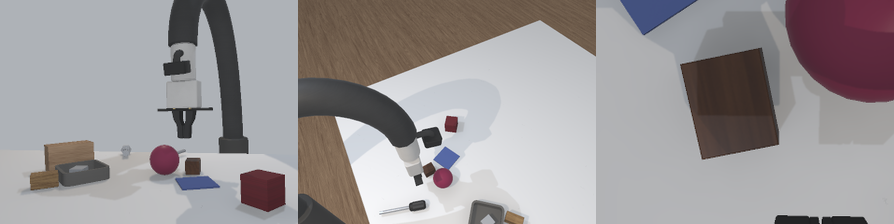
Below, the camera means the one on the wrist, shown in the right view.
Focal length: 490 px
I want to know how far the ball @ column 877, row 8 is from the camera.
Roughly 12.5 cm.
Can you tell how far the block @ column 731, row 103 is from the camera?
About 16.2 cm.
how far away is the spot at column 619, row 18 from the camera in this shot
Approximately 18.7 cm.
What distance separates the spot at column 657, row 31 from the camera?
About 18.7 cm from the camera.
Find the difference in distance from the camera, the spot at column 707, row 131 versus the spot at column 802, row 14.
Looks like 2.6 cm.
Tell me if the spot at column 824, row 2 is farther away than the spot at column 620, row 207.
No.
